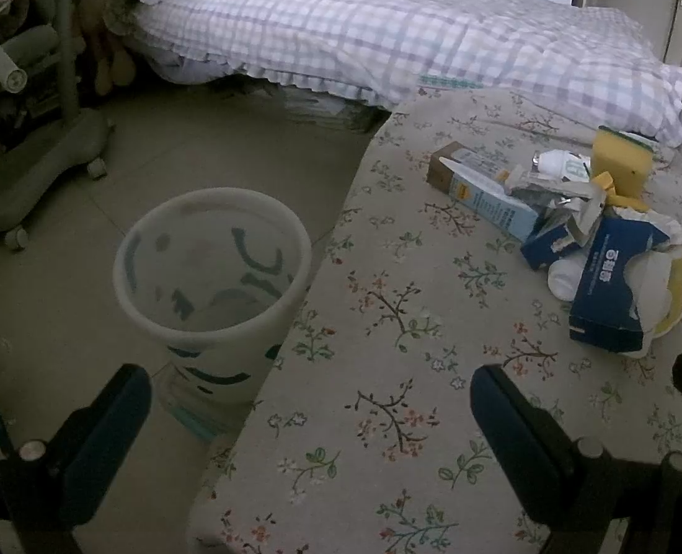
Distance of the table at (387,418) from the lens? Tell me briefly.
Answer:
Roughly 8.6 inches.
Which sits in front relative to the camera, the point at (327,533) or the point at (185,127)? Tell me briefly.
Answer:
Looks like the point at (327,533).
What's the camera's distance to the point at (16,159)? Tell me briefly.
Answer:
It's roughly 31.7 inches from the lens.
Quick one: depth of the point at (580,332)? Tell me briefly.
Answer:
About 9.6 inches.
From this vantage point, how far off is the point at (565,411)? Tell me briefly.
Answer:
About 8.5 inches.
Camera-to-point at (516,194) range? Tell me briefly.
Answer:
I'd say 11.6 inches.
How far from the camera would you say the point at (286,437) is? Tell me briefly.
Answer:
About 8.4 inches from the camera.
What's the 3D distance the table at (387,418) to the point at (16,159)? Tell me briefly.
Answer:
Just about 49.1 inches.
